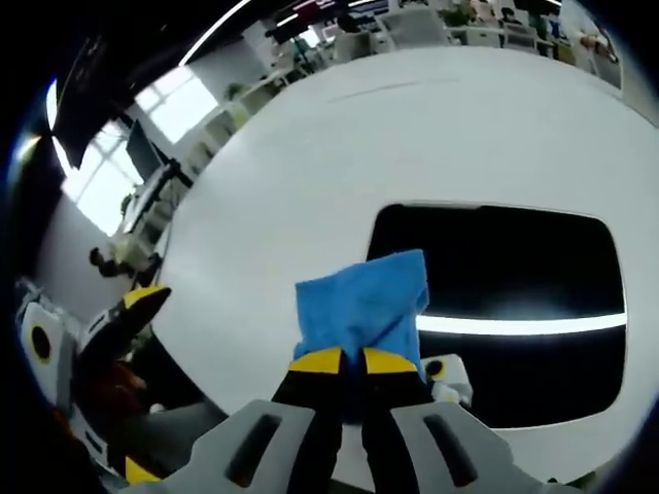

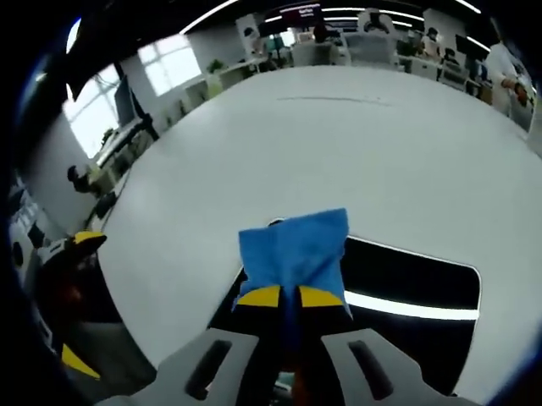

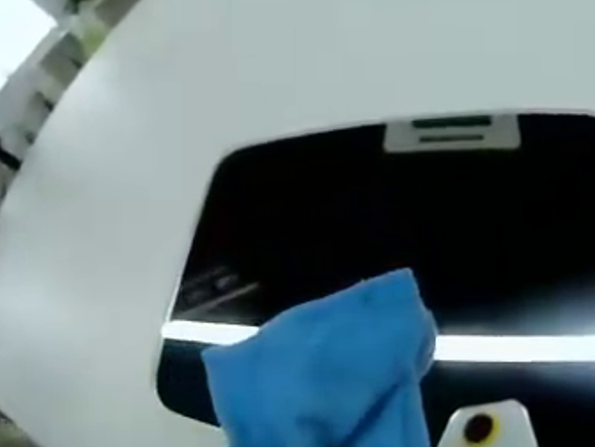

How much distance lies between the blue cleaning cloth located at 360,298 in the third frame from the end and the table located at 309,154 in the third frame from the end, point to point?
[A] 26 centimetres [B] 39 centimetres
A
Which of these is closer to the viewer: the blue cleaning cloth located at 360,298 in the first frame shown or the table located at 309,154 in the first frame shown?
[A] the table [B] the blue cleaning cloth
B
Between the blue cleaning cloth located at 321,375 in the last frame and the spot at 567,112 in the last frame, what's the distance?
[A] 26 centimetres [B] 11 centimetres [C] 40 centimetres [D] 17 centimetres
D
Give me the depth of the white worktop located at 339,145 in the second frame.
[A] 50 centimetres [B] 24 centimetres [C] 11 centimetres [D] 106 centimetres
B
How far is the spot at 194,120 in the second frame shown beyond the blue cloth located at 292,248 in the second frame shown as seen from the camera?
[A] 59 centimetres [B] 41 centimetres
B
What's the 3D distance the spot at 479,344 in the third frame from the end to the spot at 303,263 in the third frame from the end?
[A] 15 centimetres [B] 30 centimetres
A
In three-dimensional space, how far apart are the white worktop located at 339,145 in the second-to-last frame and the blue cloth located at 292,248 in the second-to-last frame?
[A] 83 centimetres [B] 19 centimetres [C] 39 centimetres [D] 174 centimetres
B
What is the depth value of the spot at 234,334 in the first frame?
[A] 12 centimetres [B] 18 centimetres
B
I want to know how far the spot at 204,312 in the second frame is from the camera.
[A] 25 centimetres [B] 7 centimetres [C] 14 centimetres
C
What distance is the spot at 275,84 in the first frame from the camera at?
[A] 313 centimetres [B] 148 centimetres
A
